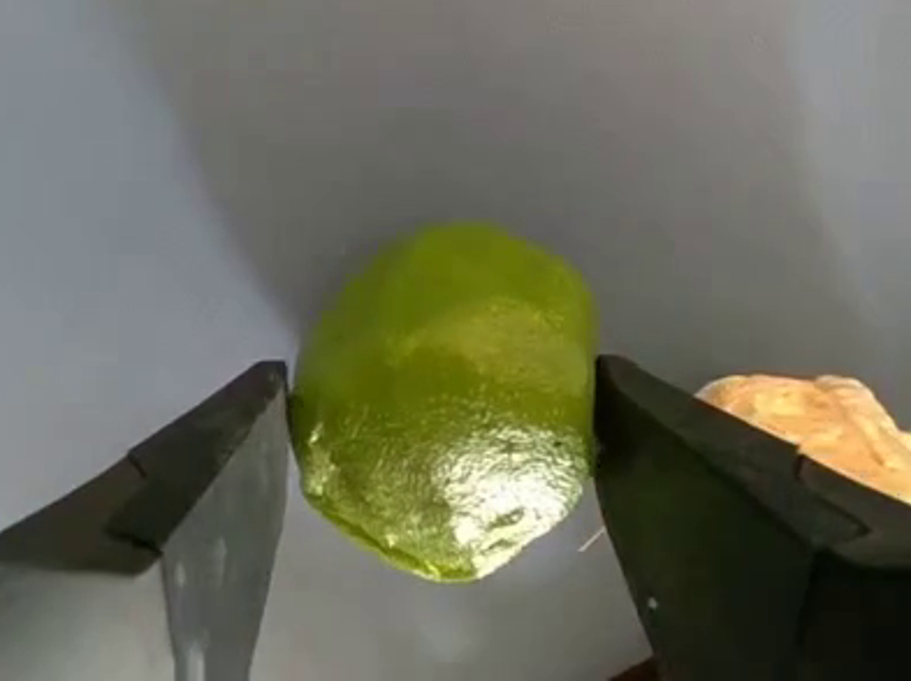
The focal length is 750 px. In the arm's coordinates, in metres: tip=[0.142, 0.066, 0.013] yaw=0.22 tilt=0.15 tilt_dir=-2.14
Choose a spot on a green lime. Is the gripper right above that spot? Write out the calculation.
Green lime: at (448, 404)
Going straight down, the gripper lands at: (448, 395)
Error right in the image ≈ 0.000 m
Error up in the image ≈ 0.007 m
Image right, in the arm's axes = (cos(yaw), sin(yaw)) = (cos(0.22), sin(0.22)) = (0.976, 0.218)
Image up, in the arm's axes = (-sin(yaw), cos(yaw)) = (-0.218, 0.976)
Move = error right × image right + error up × image up = 0.000 × (0.976, 0.218) + 0.007 × (-0.218, 0.976) = (-0.002, 0.007) m
Target = tip + move = (0.142, 0.066) + (-0.002, 0.007) = (0.140, 0.073) m
Length of the move = √((-0.002)² + 0.007²) = 0.007 m
Lined up (within 0.02 m)? 0.007 < 0.02, so yes
